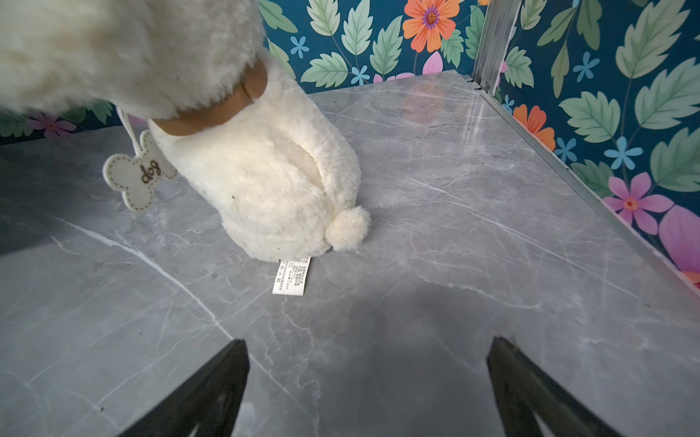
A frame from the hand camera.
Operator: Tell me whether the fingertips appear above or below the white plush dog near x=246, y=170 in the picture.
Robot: Below
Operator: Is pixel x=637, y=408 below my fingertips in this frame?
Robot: Yes
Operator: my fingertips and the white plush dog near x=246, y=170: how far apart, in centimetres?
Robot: Around 10.9cm
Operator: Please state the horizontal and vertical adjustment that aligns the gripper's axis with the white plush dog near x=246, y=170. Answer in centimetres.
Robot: 6.6cm left, 4.5cm up
